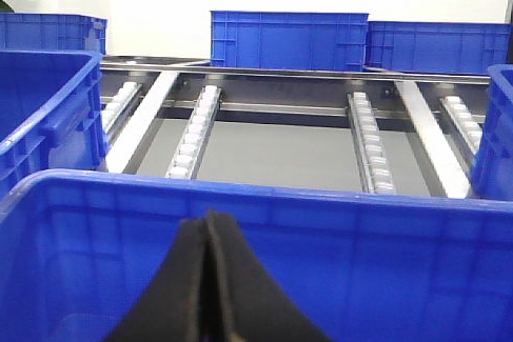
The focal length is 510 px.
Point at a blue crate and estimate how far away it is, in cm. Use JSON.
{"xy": [295, 41], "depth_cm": 131.7}
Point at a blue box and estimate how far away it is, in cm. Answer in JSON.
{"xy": [437, 47], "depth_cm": 150.8}
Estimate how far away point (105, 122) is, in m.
0.89
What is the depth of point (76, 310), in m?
0.50
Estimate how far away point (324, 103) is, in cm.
101.9
